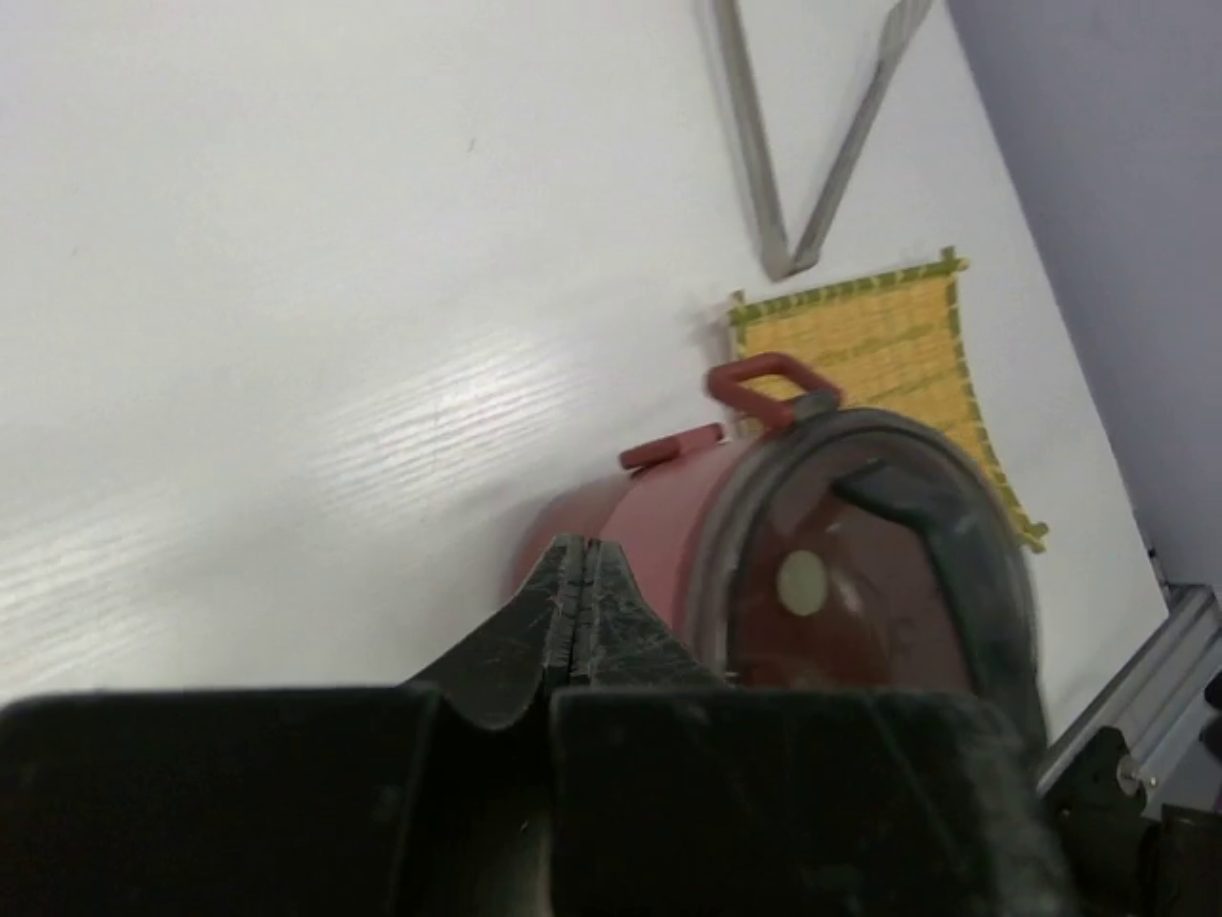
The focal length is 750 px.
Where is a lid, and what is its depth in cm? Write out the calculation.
Location: (860, 558)
Edges: (708, 520), (1030, 591)
Size in pixels = sqrt((1030 - 708)^2 + (591 - 520)^2) = 330 px
Real size: about 9.7 cm
Distance from the camera = focal length * real size / size in pixels = 750 * 9.7 / 330 = 22.0 cm
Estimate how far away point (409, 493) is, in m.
0.34
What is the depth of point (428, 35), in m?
0.37
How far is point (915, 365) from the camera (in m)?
0.51
